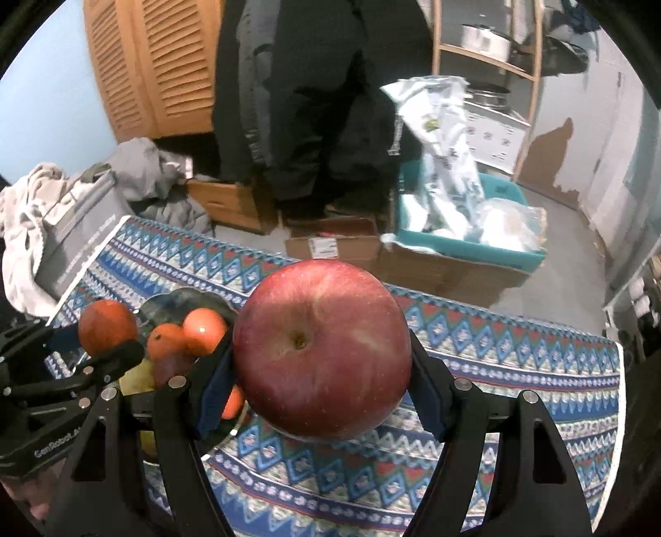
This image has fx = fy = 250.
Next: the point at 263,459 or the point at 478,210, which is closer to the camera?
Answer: point at 263,459
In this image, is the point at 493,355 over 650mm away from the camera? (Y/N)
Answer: N.
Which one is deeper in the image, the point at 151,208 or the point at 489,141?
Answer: point at 151,208
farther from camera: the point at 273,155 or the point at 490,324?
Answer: point at 273,155
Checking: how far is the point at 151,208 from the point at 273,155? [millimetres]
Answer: 542
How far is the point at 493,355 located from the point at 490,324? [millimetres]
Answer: 42
